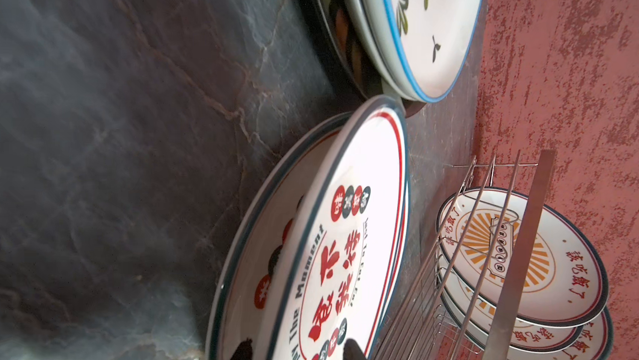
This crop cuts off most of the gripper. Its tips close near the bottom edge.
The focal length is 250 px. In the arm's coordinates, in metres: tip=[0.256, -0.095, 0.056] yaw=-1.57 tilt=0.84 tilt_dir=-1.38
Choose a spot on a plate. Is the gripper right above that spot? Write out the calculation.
Plate: pixel (565, 296)
Where the gripper would land: (223, 298)
Error right in the image ≈ 0.324 m
Error up in the image ≈ -0.097 m
Image right, in the arm's axes = (cos(yaw), sin(yaw)) = (cos(-1.57), sin(-1.57)) = (0.001, -1.000)
Image up, in the arm's axes = (-sin(yaw), cos(yaw)) = (1.000, 0.001)
Move = error right · image right + error up · image up = 0.324 · (0.001, -1.000) + (-0.097) · (1.000, 0.001) = (-0.097, -0.324) m
New position = tip + move = (0.256, -0.095) + (-0.097, -0.324) = (0.159, -0.419) m
Distance to move = √((-0.097)² + (-0.324)²) = 0.338 m
Lined up (within 0.02 m)? 0.338 ≥ 0.02, so no
